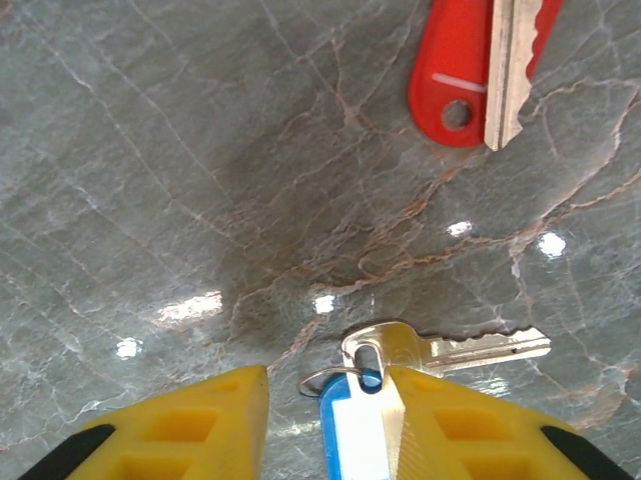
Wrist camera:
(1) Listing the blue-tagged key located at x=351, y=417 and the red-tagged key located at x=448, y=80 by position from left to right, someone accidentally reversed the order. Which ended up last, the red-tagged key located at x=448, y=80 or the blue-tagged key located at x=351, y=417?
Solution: the blue-tagged key
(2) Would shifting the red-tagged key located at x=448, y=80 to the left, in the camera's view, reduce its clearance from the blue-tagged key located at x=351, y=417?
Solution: yes
